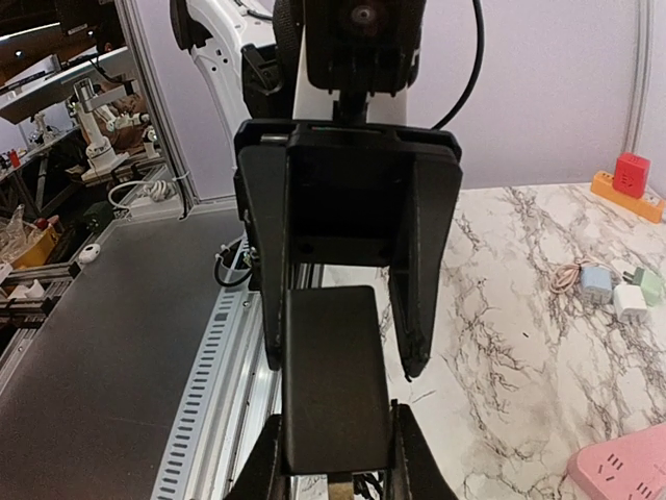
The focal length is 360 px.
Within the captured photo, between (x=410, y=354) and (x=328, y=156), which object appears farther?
(x=328, y=156)

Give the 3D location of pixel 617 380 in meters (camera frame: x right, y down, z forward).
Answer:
(0.320, 0.145, 0.283)

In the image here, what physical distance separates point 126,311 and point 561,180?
917 millimetres

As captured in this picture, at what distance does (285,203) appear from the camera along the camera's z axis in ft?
0.402

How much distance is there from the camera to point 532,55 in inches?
21.36

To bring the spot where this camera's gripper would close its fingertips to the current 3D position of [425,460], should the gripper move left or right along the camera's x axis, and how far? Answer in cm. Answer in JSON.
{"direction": "right", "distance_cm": 2.1}

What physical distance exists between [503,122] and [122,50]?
84.2 centimetres

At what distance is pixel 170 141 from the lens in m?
0.690

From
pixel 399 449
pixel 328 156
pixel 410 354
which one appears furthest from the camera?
pixel 328 156

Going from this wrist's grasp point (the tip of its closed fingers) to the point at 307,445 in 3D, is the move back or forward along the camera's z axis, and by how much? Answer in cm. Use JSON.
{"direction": "back", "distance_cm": 2.3}

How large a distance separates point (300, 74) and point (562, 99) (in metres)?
0.705

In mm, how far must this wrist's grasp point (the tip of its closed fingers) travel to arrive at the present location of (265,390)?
307

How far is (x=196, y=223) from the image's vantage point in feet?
2.322

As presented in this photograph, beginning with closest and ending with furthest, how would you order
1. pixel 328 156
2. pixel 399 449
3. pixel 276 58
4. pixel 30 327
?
1. pixel 399 449
2. pixel 328 156
3. pixel 276 58
4. pixel 30 327

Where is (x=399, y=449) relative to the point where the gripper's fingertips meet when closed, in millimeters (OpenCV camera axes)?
(16, -5, -20)

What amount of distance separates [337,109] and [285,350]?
0.361 ft

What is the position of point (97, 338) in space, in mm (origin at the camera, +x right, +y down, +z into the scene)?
(-358, 142, 477)

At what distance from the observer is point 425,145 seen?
0.480ft

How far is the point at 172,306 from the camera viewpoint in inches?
20.09

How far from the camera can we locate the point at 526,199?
582mm

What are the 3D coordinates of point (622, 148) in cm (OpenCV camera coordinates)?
(70.0, -23.3, 61.9)

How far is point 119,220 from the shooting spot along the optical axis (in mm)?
795

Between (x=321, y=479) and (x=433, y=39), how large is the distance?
67.3 cm

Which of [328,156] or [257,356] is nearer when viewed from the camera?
[328,156]

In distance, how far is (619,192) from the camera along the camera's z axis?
505 mm

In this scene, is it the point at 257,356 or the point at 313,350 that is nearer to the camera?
the point at 313,350

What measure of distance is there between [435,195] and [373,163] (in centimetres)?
2.9
